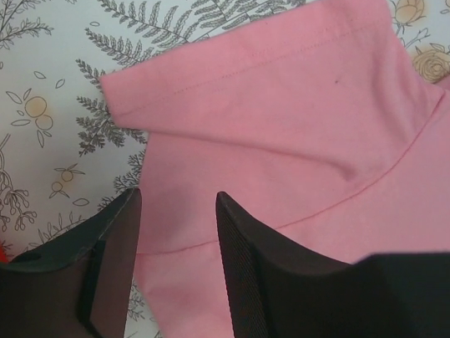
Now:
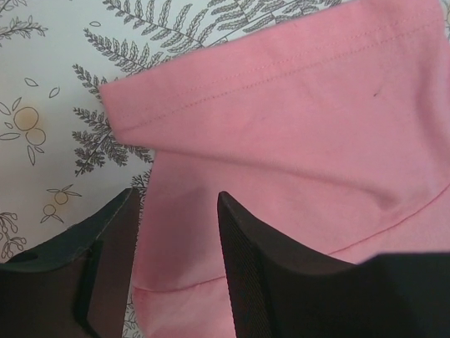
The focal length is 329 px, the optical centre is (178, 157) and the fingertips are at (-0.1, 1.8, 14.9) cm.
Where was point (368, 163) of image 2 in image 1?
[332, 140]
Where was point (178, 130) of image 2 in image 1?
[168, 115]
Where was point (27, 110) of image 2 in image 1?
[37, 100]
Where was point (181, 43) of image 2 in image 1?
[169, 39]
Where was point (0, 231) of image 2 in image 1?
[13, 206]
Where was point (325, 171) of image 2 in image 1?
[295, 148]
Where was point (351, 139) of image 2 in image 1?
[317, 119]
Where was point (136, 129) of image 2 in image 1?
[132, 114]
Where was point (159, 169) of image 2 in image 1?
[152, 149]
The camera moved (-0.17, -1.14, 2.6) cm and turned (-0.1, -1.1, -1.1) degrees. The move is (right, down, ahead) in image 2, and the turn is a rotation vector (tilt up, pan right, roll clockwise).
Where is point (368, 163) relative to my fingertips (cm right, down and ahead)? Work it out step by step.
Match in image 1: (332, 140)
Lens distortion: small
Without the rotation = (332, 140) rotated by (0.1, 1.1, 1.1) degrees = (340, 142)
Disparity in x = 340 - 368 = -28 px
Pixels from centre = 340 - 178 = 162 px
Depth = (focal length × move right - pixels from centre × move ahead) / disparity = (329 × (-0.17) - 162 × 2.6) / (-28) = (-55.93 - 421.2) / (-28) = -477.13 / (-28) = 17.0 cm
Right of the camera = (x - centre x) × depth / focal length = (368 - 178) × 17.0 / 329 = 9.8 cm
Down from the camera = (y - centre y) × depth / focal length = (163 - 157) × 17.0 / 329 = 0.3 cm
From the fingertips = (right, down, depth) - fingertips = (9.8, 0.3, 17.0) - (-0.1, 1.8, 14.9) = (9.9, -1.5, 2.1) cm
Is that point where the fingertips would close? no
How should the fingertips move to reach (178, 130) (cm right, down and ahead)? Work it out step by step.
Match in image 1: (168, 115)
Lens distortion: small
Without the rotation = (168, 115) rotated by (0.1, 1.1, 1.1) degrees = (175, 114)
Disparity in y = 114 - 130 = -16 px
Pixels from centre = 114 - 157 = -43 px
Depth = (focal length × move down - pixels from centre × move ahead) / disparity = (329 × (-1.14) - (-43) × 2.6) / (-16) = (-375.06 - (-111.8)) / (-16) = -263.26 / (-16) = 16.5 cm
Right of the camera = (x - centre x) × depth / focal length = (178 - 178) × 16.5 / 329 = 0.0 cm
Down from the camera = (y - centre y) × depth / focal length = (130 - 157) × 16.5 / 329 = -1.4 cm
From the fingertips = (right, down, depth) - fingertips = (0.0, -1.4, 16.5) - (-0.1, 1.8, 14.9) = (0.1, -3.2, 1.6) cm
Is that point where the fingertips would close? no
